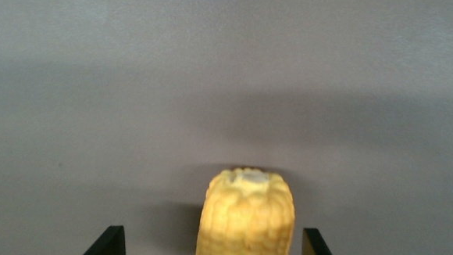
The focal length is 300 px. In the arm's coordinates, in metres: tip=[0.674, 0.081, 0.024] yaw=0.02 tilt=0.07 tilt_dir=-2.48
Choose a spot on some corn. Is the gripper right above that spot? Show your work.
Corn: pixel (242, 245)
Going straight down, the gripper lands at: (216, 234)
Offset right in the image ≈ 0.014 m
Offset up in the image ≈ 0.007 m, ignoring height (the point only appears below the landing spot because of the viewpoint)
Image right, in the arm's axes = (cos(yaw), sin(yaw)) = (cos(0.02), sin(0.02)) = (1.000, 0.020)
Image up, in the arm's axes = (-sin(yaw), cos(yaw)) = (-0.020, 1.000)
Move = offset right × image right + offset up × image up = 0.014 × (1.000, 0.020) + 0.007 × (-0.020, 1.000) = (0.014, 0.007) m
New position = tip + move = (0.674, 0.081) + (0.014, 0.007) = (0.688, 0.088) m
Distance to move = √(0.014² + 0.007²) = 0.016 m
Lined up (within 0.02 m)? 0.016 < 0.02, so yes
